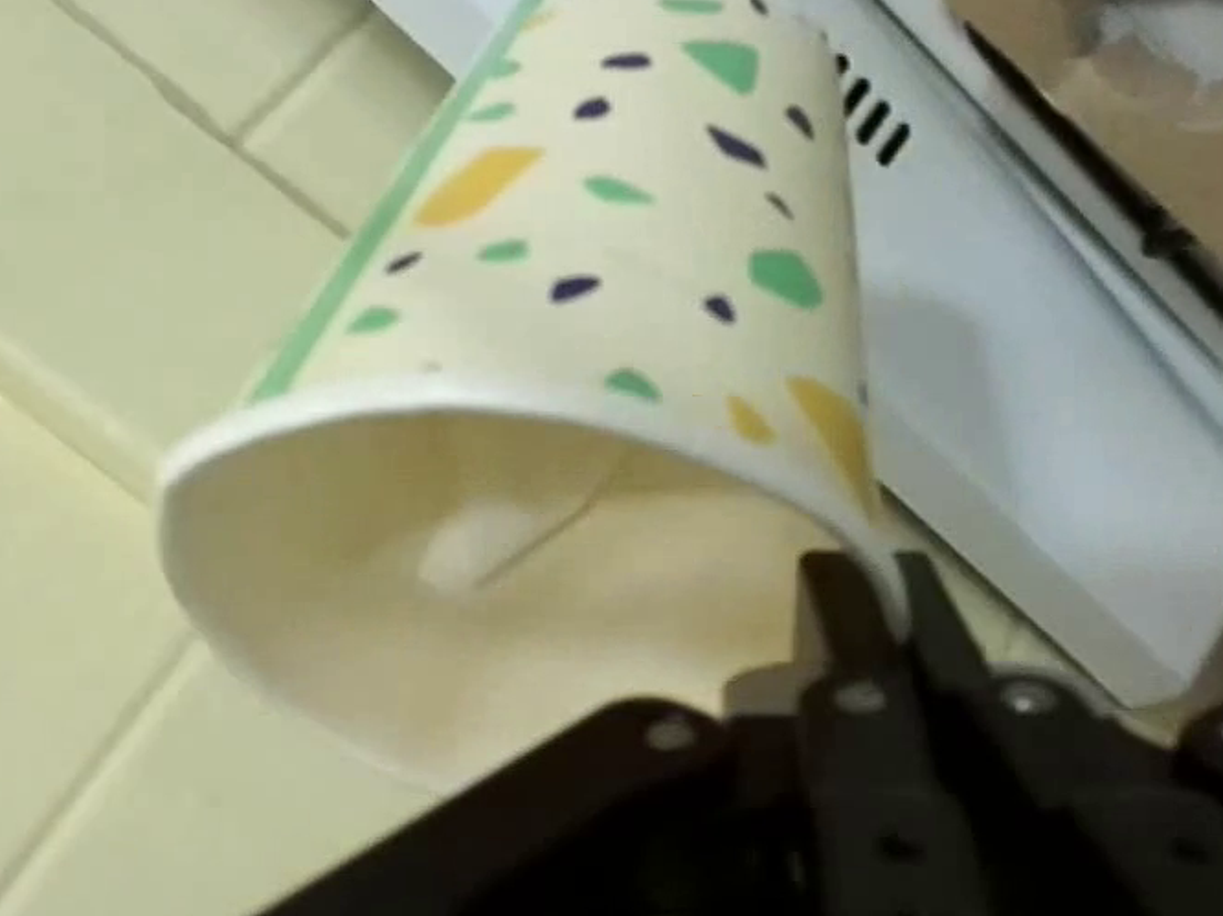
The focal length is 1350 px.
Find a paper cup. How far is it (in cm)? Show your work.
Pixel: (518, 483)
Edges: (365, 753), (844, 132)
Size in the image = sqrt((844 - 365)^2 + (753 - 132)^2) = 784 px
Physical size: about 12.0 cm
Distance from the camera = focal length * physical size / size in the image = 1350 * 12.0 / 784 = 20.7 cm
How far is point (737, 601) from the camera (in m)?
0.208
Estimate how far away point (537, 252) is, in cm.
15.6
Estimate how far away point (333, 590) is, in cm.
19.9
